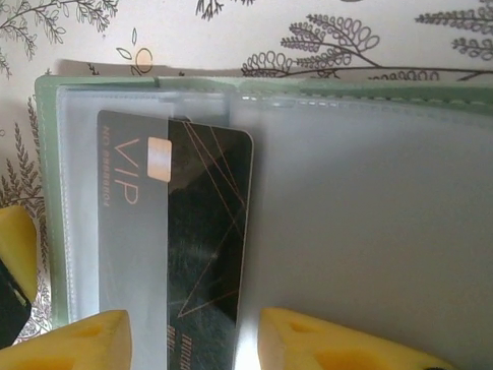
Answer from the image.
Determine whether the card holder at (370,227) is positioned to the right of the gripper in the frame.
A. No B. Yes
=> B.
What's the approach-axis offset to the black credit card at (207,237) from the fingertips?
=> 1.9 cm
